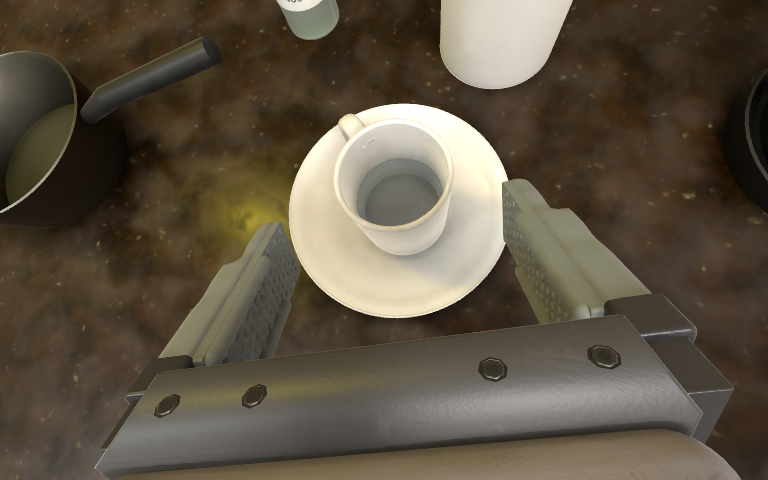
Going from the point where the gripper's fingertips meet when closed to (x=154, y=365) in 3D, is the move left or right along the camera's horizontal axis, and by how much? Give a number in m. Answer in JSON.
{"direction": "left", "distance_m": 0.063}

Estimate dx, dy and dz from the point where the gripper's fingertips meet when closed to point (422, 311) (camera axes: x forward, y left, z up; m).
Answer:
(0.129, -0.028, -0.063)

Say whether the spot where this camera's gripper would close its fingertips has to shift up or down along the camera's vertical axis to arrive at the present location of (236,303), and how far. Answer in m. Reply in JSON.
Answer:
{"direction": "down", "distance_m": 0.024}

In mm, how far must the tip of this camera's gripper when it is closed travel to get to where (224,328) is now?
80

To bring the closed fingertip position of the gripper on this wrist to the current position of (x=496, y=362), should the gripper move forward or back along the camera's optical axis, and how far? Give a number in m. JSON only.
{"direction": "back", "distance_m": 0.095}

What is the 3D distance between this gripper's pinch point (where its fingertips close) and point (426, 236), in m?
0.106

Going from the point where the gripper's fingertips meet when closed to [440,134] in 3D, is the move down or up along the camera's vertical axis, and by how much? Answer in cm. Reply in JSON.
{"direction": "up", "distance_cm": 9.5}

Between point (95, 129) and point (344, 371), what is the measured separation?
0.412 m

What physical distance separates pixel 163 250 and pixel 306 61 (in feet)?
0.827

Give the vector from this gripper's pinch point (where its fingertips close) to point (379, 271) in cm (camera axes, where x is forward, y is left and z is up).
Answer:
(15.3, 0.8, -3.3)

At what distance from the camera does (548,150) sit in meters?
0.318

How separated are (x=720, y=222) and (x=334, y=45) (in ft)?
1.311

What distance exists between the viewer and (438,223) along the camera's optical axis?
0.817ft

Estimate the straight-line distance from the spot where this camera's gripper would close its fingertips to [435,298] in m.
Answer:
0.148

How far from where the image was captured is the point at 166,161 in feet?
1.234

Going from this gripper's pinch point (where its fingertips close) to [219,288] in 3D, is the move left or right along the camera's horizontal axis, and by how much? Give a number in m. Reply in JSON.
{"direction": "left", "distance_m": 0.059}

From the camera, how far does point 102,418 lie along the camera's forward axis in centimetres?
32.0

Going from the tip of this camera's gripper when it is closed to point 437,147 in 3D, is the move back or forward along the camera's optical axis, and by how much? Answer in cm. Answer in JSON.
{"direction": "forward", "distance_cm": 7.9}

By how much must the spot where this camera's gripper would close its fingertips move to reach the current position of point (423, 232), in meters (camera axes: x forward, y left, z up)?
(0.086, -0.023, 0.001)

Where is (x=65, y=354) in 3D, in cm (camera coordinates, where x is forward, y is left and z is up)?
(34.0, 31.5, -11.3)
